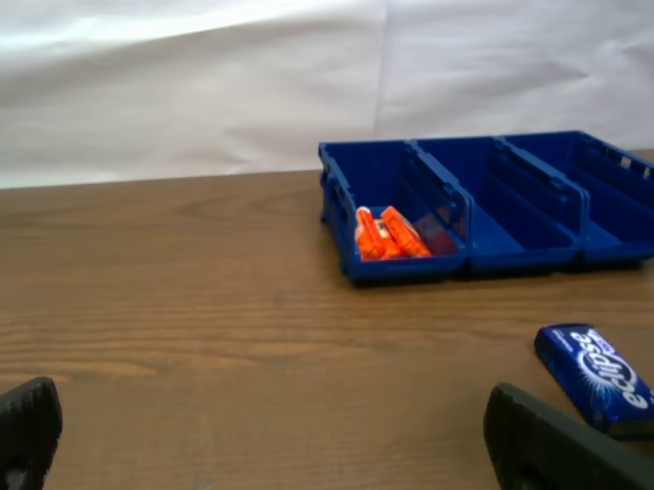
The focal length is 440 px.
Operator: How big is the sideways gap from the hand to the mint box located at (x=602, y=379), and which way?
Robot: right 0.20 m
Operator: How much further along its pointing direction must the tool tip go to reach the level of the mint box?
Robot: 0.15 m
